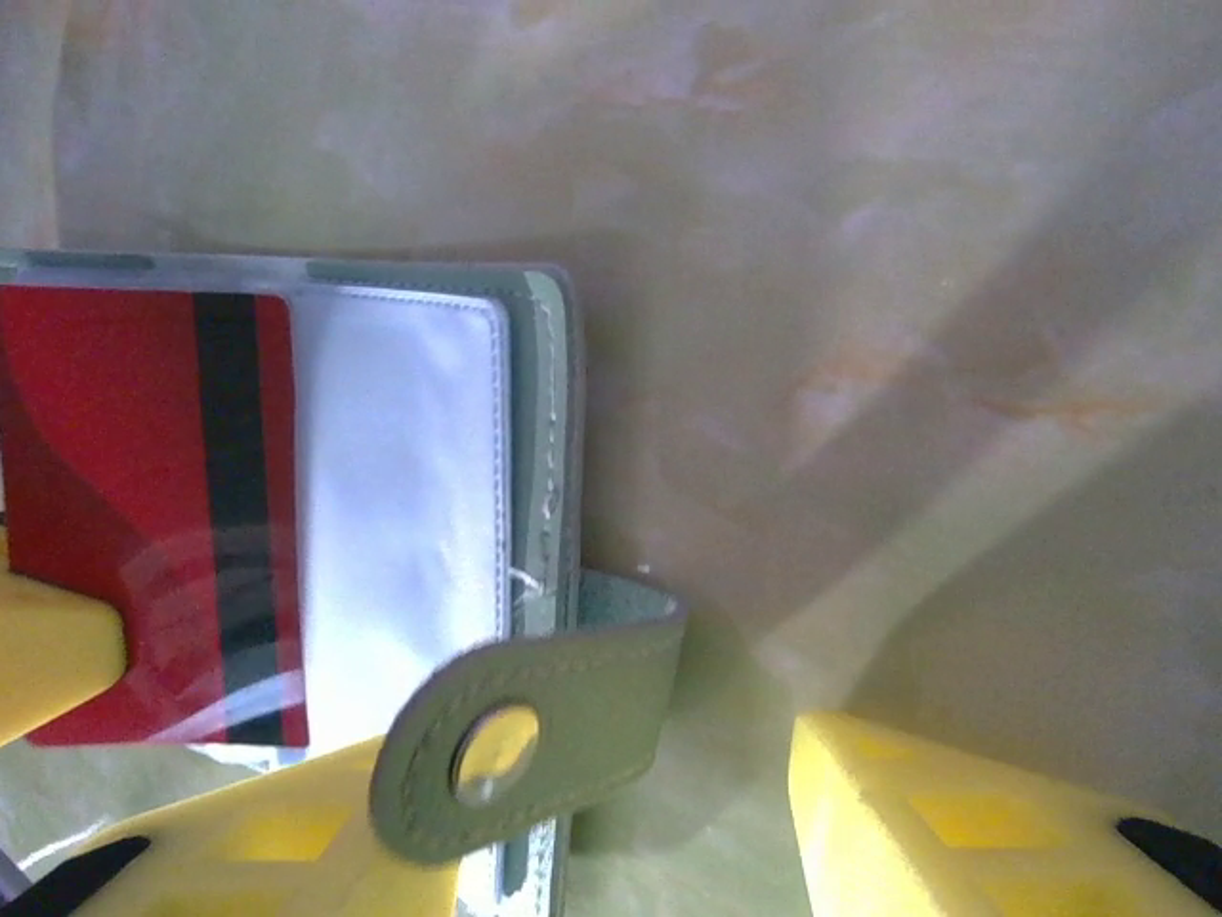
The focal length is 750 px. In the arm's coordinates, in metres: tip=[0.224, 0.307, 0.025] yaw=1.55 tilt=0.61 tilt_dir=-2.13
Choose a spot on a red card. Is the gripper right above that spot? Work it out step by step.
Red card: pixel (146, 402)
Going straight down, the gripper lands at: (630, 751)
Gap right in the picture ≈ -0.088 m
Gap up in the picture ≈ 0.044 m
Picture right, in the arm's axes = (cos(yaw), sin(yaw)) = (cos(1.55), sin(1.55)) = (0.021, 1.000)
Picture up, in the arm's axes = (-sin(yaw), cos(yaw)) = (-1.000, 0.021)
Move = gap right × picture right + gap up × picture up = -0.088 × (0.021, 1.000) + 0.044 × (-1.000, 0.021) = (-0.046, -0.087) m
Goal = tip + move = (0.224, 0.307) + (-0.046, -0.087) = (0.178, 0.220) m
Length of the move = √((-0.046)² + (-0.087)²) = 0.098 m
Lined up (within 0.02 m)? 0.098 ≥ 0.02, so no
